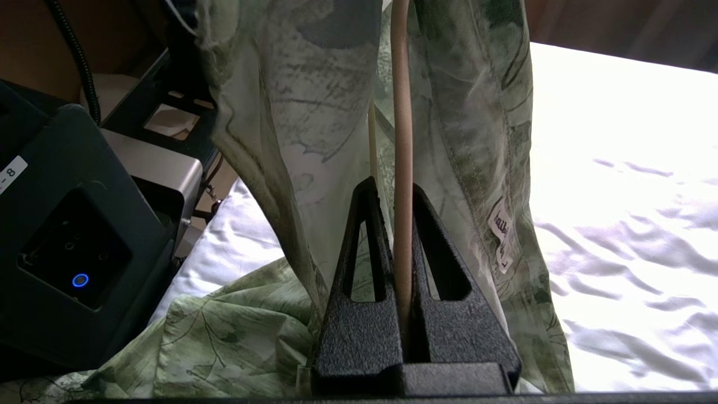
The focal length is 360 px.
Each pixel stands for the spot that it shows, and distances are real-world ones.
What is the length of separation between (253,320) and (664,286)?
429 mm

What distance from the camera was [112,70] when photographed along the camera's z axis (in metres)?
1.53

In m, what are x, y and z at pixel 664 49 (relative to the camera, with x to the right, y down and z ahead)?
(1.100, -0.557, 1.288)

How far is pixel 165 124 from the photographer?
1.700ft

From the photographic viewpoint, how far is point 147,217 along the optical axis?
0.37m

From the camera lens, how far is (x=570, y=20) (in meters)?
1.39

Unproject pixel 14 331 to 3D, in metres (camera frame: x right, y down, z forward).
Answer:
(-0.235, 0.087, 0.241)

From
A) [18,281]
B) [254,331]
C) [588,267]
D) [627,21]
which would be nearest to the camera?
[18,281]

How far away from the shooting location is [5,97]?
0.20 m

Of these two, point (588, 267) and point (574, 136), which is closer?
point (588, 267)

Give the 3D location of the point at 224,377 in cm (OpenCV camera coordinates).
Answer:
(-12.5, 15.9, 32.4)

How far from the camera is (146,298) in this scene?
41.2cm

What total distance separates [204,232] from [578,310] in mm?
440

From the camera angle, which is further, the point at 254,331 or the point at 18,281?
the point at 254,331

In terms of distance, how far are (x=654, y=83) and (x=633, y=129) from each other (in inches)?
4.86

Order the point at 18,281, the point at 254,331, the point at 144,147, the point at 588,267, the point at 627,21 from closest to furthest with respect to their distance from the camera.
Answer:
the point at 18,281 < the point at 254,331 < the point at 588,267 < the point at 144,147 < the point at 627,21

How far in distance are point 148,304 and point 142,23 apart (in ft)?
5.62

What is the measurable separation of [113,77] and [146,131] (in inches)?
49.70

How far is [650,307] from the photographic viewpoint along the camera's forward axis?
14.36 inches

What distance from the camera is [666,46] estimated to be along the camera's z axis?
1.28m

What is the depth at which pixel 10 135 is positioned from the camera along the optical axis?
0.650 feet

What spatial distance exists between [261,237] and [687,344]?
452 millimetres
